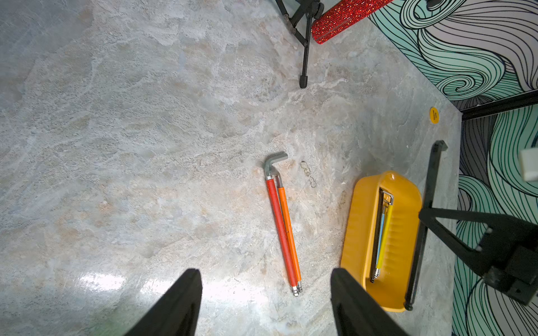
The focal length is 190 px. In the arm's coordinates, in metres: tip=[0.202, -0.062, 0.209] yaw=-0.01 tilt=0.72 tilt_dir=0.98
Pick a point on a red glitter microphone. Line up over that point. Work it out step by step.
Red glitter microphone: pixel (348, 12)
Going straight down, the gripper lands at: (205, 221)
Error right in the picture: about 0.186 m
Error up in the picture: about 0.301 m
Picture right, in the arm's axes = (cos(yaw), sin(yaw)) = (cos(-0.01), sin(-0.01)) = (1.000, -0.010)
Picture up, in the arm's axes = (-sin(yaw), cos(yaw)) = (0.010, 1.000)
Move = error right * picture right + error up * picture up = 0.186 * (1.000, -0.010) + 0.301 * (0.010, 1.000) = (0.189, 0.299) m
Goal = tip + move = (0.202, -0.062) + (0.189, 0.299) = (0.391, 0.237) m
Distance to move = sqrt(0.189^2 + 0.299^2) = 0.354 m
Lined up to begin with (within 0.02 m)? 0.354 >= 0.02, so no
